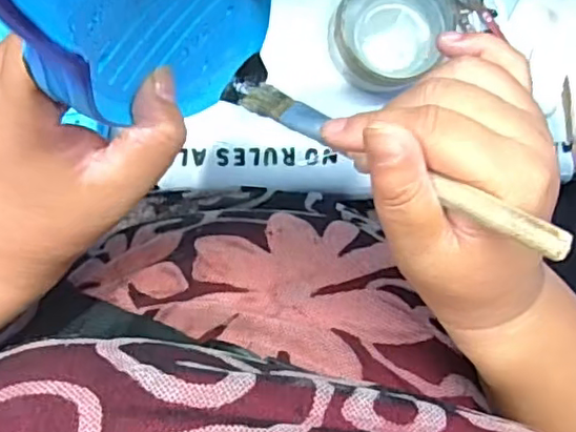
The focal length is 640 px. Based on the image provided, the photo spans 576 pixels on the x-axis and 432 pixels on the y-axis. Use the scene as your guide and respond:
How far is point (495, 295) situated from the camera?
25.5 centimetres

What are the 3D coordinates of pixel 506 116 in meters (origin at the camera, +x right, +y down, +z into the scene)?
(0.083, -0.038, 0.239)

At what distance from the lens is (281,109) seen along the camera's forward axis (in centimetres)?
28.4

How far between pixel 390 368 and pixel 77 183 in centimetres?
16.9

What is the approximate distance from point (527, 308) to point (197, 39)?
179mm

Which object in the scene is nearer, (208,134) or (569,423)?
(569,423)

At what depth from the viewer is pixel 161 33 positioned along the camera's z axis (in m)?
0.238

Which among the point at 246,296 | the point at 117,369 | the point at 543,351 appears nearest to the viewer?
the point at 117,369

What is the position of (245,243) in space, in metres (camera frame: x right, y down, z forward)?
(-0.023, 0.015, 0.353)

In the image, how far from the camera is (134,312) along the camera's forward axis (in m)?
0.323

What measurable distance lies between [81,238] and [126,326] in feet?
0.242

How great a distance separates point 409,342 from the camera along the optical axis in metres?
0.325

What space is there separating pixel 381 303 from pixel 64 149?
17.9cm

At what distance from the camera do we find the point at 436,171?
0.232 m

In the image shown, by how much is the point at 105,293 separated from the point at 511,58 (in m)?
0.230

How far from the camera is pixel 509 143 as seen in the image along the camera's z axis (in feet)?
0.759

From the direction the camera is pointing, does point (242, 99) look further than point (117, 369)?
Yes

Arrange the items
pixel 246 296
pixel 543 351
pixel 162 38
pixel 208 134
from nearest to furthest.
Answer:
pixel 162 38
pixel 543 351
pixel 246 296
pixel 208 134

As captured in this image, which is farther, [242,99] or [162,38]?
[242,99]

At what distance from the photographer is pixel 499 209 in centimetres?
22.0

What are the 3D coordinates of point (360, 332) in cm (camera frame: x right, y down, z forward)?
(3.6, 5.8, 32.1)

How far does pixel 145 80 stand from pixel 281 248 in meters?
0.137

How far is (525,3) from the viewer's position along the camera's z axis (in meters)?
0.492
